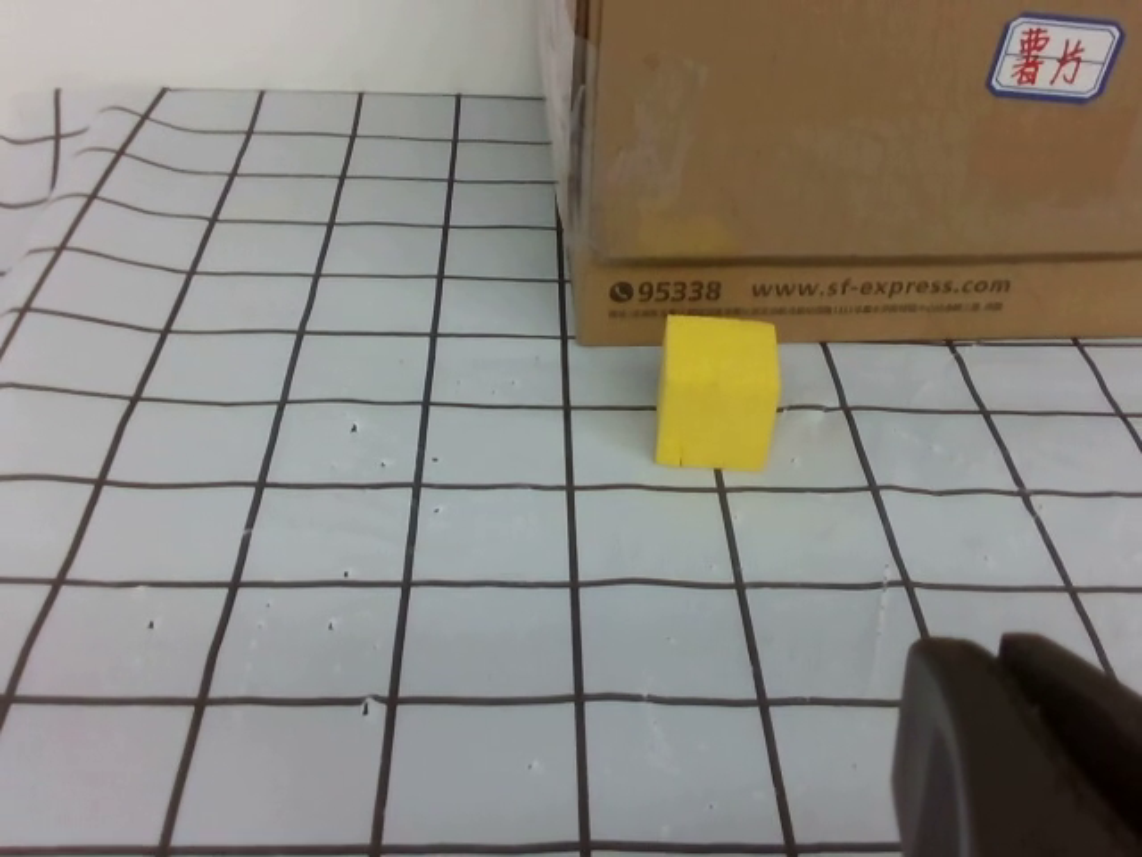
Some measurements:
How wide must the gripper open to fit around the yellow cube?
[A] 0.7 in
[B] 1.5 in
B

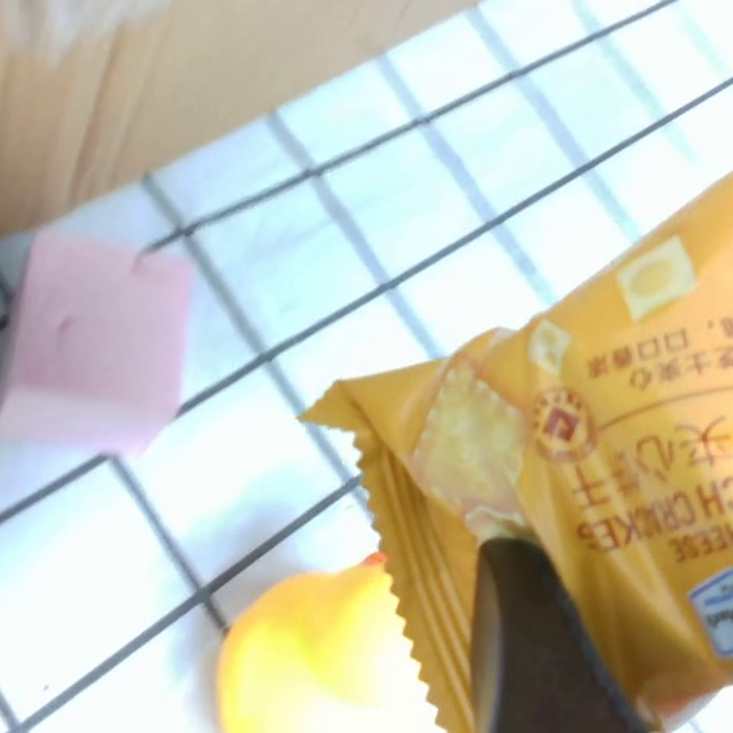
How wide must the gripper open to fit around the pink block?
[A] 2.3 in
[B] 1.5 in
[C] 0.9 in
B

